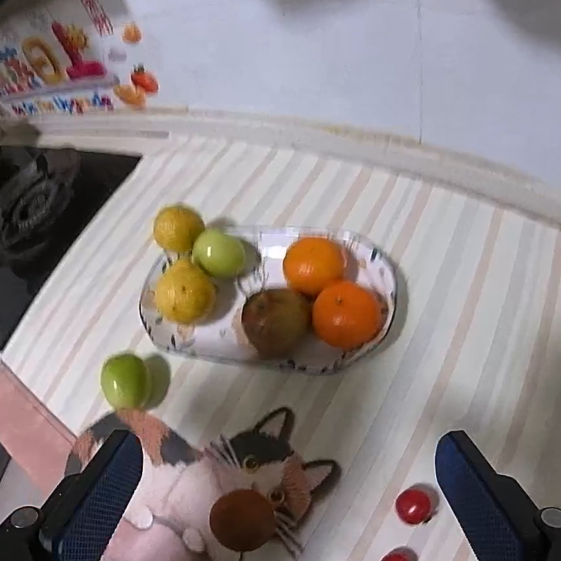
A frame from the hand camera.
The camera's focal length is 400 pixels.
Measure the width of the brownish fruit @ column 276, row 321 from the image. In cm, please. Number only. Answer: 6.3
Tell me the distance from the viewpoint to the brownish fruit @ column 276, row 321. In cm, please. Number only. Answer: 33.8
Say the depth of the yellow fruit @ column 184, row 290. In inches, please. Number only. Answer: 14.6
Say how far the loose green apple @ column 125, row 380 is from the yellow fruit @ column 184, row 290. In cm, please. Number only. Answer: 10.4
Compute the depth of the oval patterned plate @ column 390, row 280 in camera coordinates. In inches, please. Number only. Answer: 14.6
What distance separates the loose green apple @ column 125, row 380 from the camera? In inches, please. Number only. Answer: 14.2
